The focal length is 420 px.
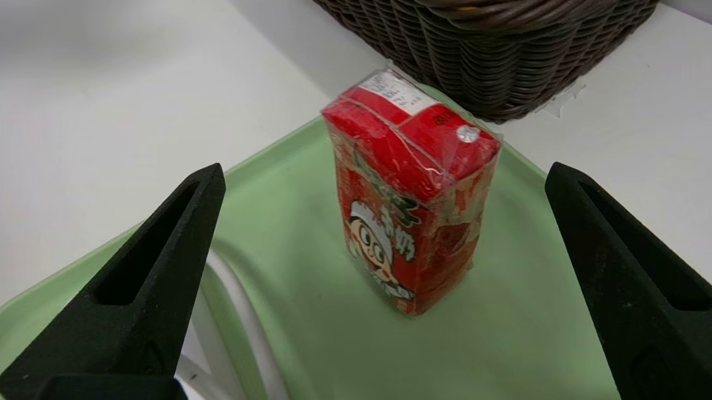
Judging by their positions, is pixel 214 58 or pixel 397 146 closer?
pixel 397 146

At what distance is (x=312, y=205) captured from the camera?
217mm

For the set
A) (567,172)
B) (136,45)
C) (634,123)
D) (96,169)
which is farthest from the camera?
(136,45)

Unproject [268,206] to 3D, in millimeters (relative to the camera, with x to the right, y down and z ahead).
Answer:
(-46, 4, 220)

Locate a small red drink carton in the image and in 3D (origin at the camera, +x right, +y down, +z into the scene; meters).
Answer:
[412, 204], at (0.015, 0.001, 0.114)

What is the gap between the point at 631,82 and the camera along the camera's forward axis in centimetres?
23.9

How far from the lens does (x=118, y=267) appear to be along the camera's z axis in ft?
0.264

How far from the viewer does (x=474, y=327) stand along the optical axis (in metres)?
0.176

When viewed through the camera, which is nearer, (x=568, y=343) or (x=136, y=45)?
(x=568, y=343)

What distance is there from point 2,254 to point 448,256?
242 millimetres

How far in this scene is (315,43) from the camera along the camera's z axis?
292mm

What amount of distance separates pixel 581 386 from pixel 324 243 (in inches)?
4.72

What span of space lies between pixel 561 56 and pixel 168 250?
0.174 metres

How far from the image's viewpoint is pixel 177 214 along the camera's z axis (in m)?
0.097

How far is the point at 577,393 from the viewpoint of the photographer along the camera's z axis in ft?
0.520

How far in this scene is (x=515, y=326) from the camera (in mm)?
174

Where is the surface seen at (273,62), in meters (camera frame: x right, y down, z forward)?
(-0.057, -0.095, 0.288)

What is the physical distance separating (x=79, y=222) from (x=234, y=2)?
208 millimetres
